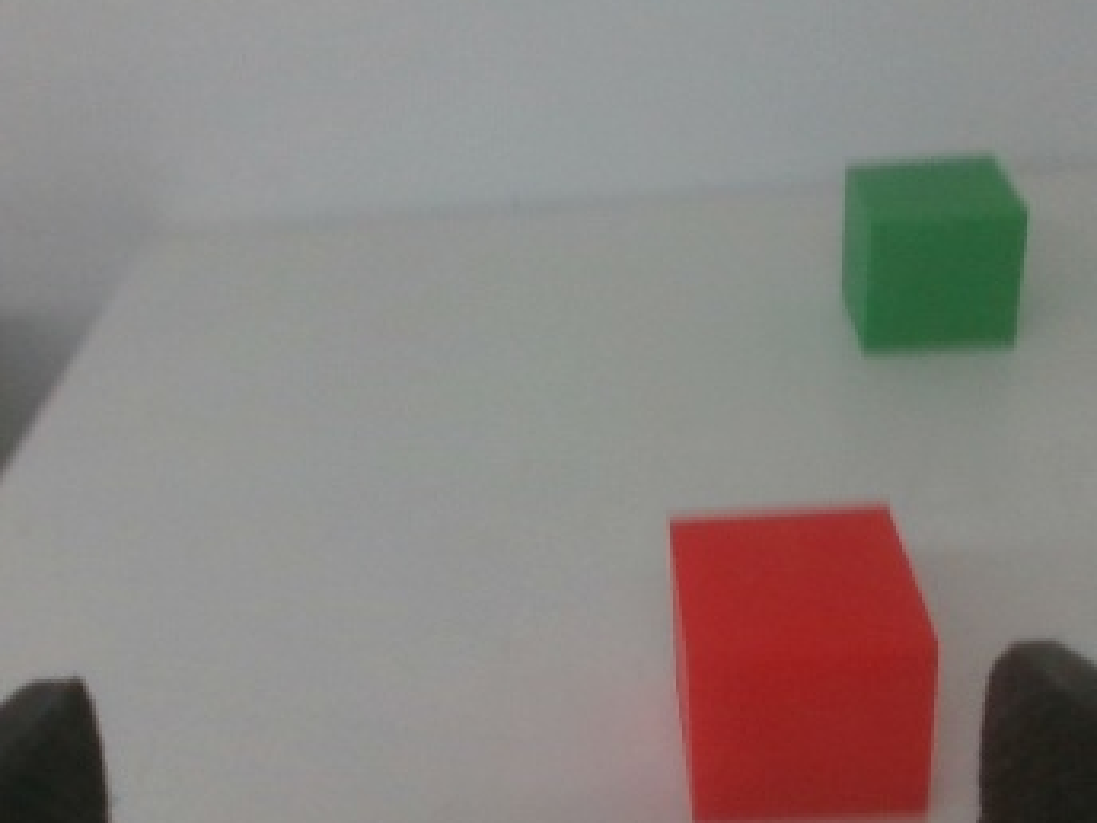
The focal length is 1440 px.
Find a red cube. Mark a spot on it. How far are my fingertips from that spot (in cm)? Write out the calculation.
Where the fingertips would meet: at (557, 775), depth ≈ 11.9 cm
Red cube: at (805, 636), depth ≈ 30.5 cm
Ahead = object depth - fingertip depth = 30.5 - 11.9 = 18.6 cm
Right of the fingertips ≈ 5.8 cm
Down from the fingertips ≈ 1.9 cm
Straight-line distance = sqrt(ahead^2 + right^2 + down^2) = sqrt(18.6^2 + 5.8^2 + 1.9^2) = 19.6 cm
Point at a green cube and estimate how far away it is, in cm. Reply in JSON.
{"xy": [932, 212], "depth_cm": 48.5}
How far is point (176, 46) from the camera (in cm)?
60.6
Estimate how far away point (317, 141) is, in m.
0.623
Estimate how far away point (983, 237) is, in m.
0.482
